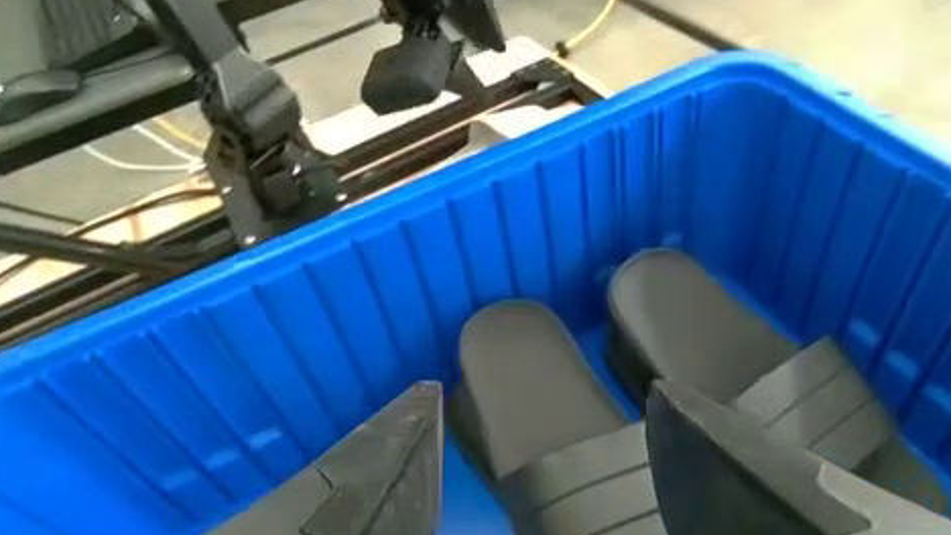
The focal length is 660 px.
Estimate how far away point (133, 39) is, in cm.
96.7
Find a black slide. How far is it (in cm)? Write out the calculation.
Location: (691, 340)
Opposite edges: (610, 298), (946, 497)
Size in pixels = sqrt((946 - 610)^2 + (497 - 298)^2) = 391 px
Actual size: about 23.8 cm
Depth = focal length * actual size / size in pixels = 660 * 23.8 / 391 = 40.2 cm
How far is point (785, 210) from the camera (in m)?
0.488
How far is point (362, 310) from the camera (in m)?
0.436
